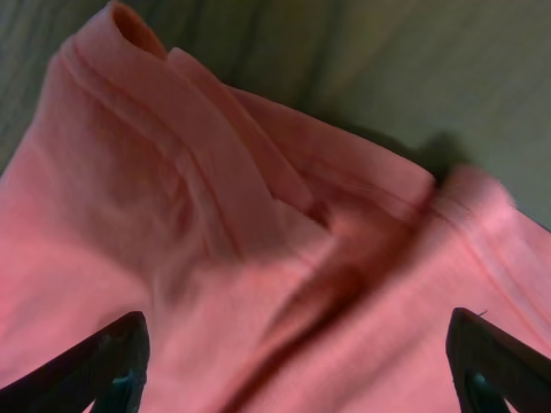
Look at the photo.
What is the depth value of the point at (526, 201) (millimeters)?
Looks like 126 mm.
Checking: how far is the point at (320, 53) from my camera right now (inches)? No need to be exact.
I'd estimate 5 in.
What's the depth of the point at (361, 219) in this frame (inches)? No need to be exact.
I'd say 5 in.
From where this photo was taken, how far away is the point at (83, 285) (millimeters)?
I'd say 135 mm.
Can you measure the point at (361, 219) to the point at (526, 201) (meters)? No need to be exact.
Looks like 0.06 m.
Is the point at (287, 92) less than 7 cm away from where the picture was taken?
No.
